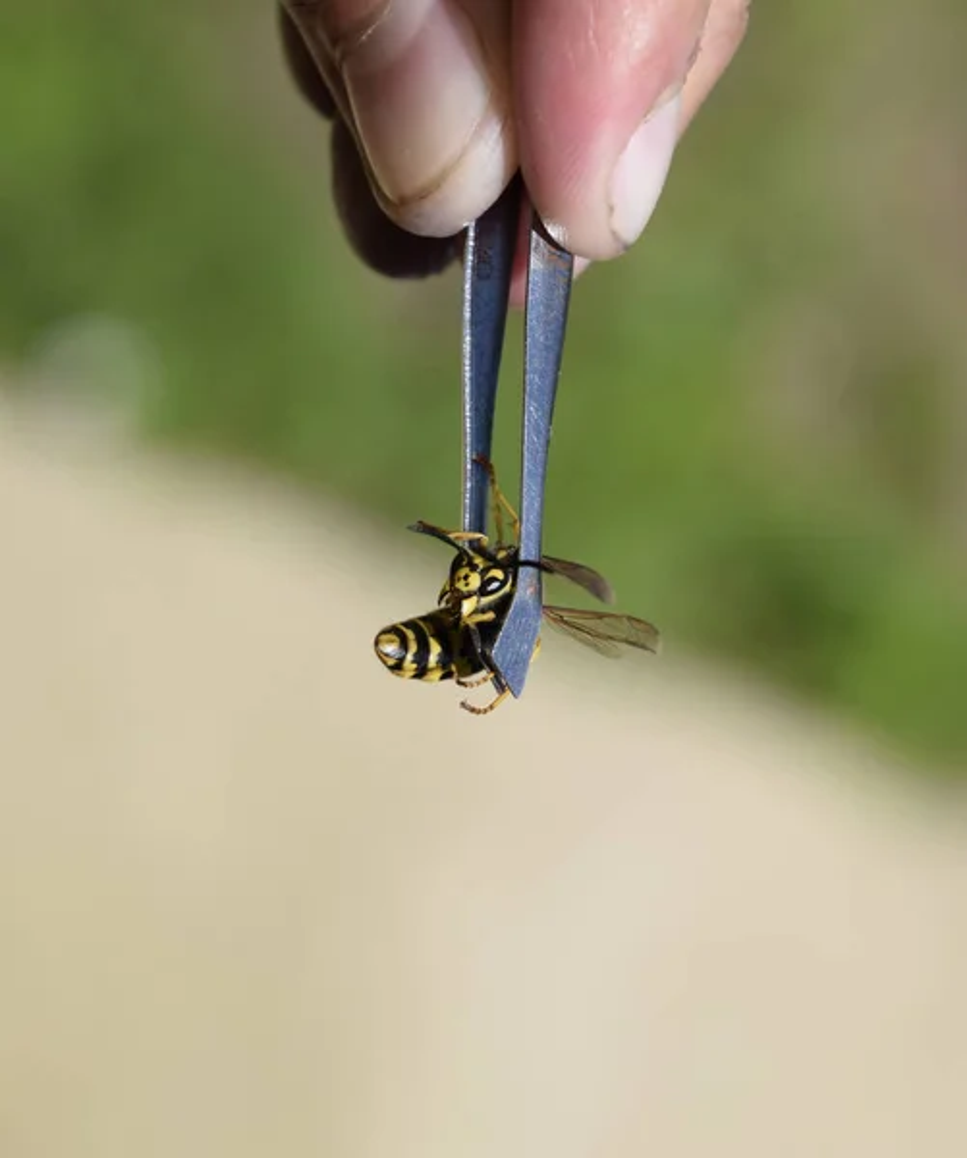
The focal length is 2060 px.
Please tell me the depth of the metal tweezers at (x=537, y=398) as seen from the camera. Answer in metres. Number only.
0.155
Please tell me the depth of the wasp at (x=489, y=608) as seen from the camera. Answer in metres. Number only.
0.156
